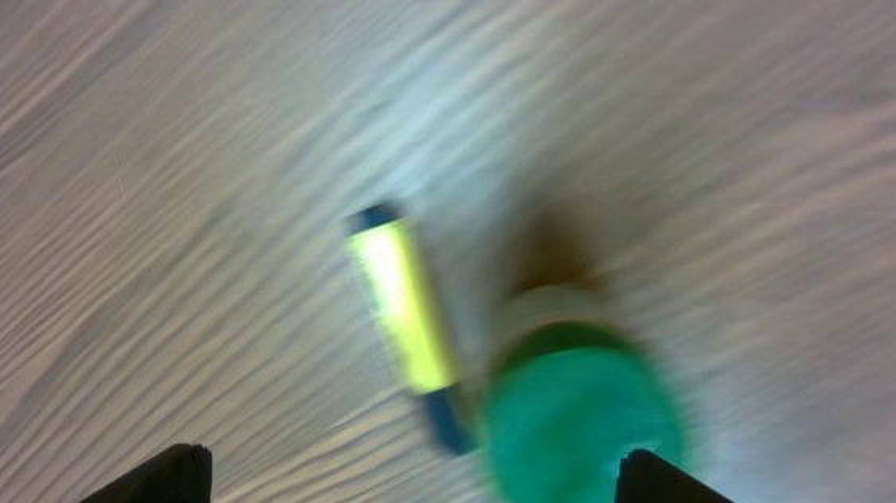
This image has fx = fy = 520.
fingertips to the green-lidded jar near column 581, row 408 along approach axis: 5cm
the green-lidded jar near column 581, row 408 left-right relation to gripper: right
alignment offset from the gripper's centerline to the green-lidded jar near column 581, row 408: 5cm right; 3cm down
